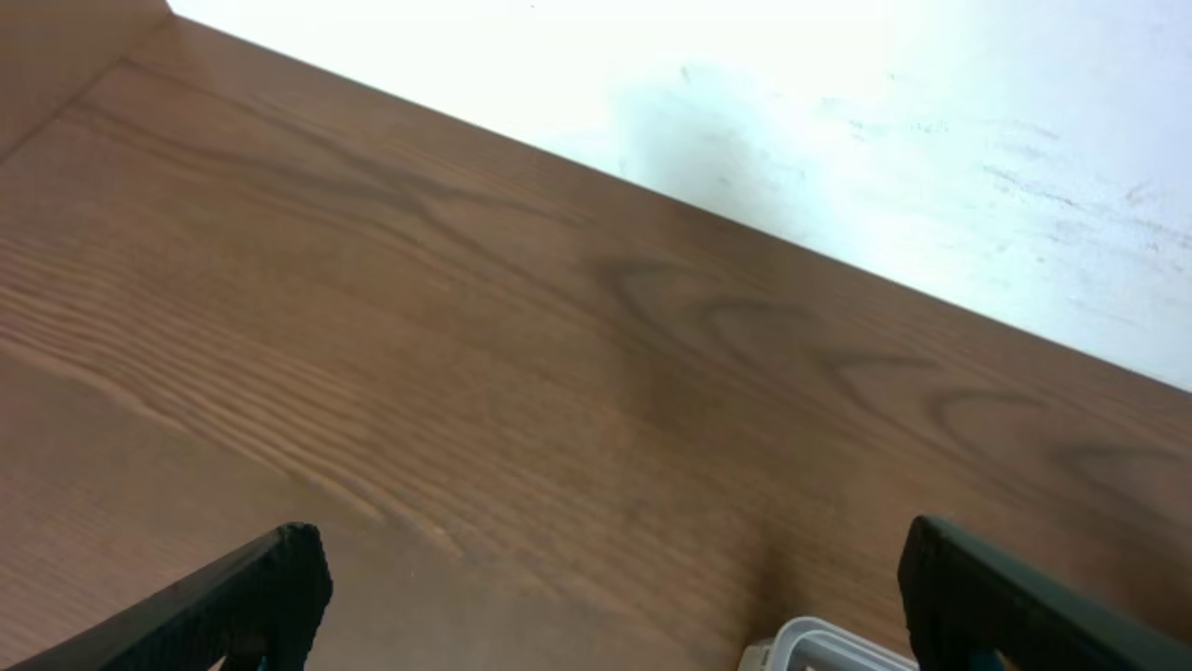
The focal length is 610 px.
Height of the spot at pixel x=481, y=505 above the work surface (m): 0.000
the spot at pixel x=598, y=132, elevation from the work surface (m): 0.046
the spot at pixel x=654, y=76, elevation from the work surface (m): 0.122
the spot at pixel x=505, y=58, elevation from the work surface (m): 0.090
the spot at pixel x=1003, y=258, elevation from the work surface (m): 0.072
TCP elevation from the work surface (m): 0.344
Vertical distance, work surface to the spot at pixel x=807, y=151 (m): 0.104
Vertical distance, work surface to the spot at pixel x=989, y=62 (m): 0.214
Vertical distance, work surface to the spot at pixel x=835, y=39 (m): 0.197
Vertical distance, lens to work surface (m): 0.445
